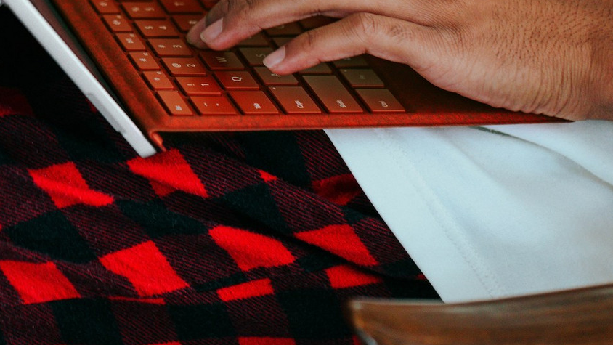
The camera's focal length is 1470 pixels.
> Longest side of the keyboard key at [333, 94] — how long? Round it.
3 centimetres
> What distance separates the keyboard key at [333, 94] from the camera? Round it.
68 centimetres
